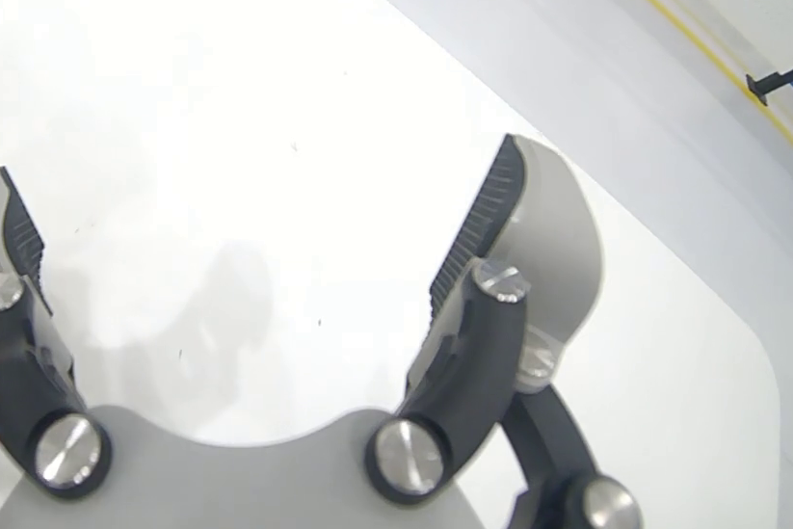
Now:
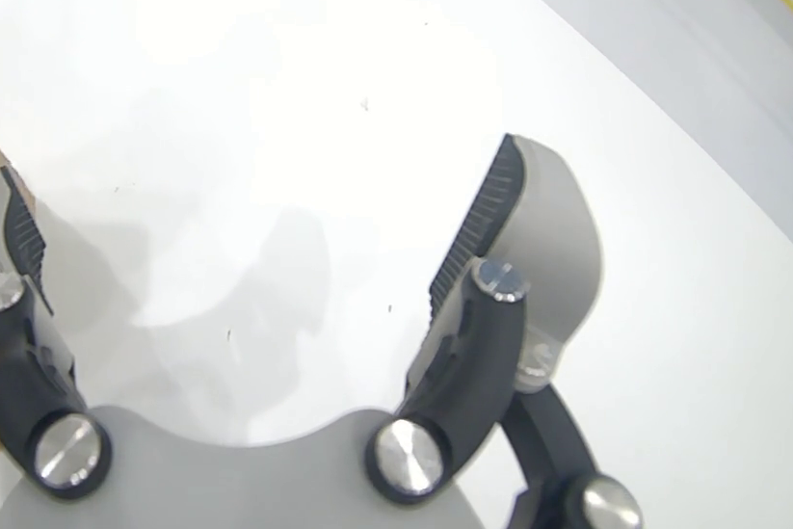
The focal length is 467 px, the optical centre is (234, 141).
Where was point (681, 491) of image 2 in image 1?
hidden
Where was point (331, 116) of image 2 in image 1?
[265, 155]
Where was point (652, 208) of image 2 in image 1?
hidden
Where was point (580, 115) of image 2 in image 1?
[480, 146]
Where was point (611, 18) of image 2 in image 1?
[525, 50]
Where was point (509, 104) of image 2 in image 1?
[418, 139]
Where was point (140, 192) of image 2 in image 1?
[95, 230]
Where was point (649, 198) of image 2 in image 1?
hidden
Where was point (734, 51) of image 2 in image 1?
[637, 77]
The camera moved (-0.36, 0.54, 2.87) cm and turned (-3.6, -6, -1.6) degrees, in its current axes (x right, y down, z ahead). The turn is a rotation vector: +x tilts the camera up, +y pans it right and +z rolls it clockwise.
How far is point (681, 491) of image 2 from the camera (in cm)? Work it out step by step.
Same point in image 1: hidden, so can't triangulate
Estimated depth ≈ 21.9 cm
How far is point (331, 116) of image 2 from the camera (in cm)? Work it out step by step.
Same point in image 1: (265, 155)
Lens distortion: small
Corrected for the turn = (265, 155) rotated by (3.6, 6, 1.6) degrees = (315, 127)
Shift in x = 315 - 331 = -16 px
Pixels from centre = 315 - 234 = 81 px
Depth = (focal length · move right - pixels from centre · move ahead) / shift = (467 · (-0.36) - 81 · 2.87) / (-16) = (-168.12 - 232.47) / (-16) = -400.59 / (-16) = 25.0 cm
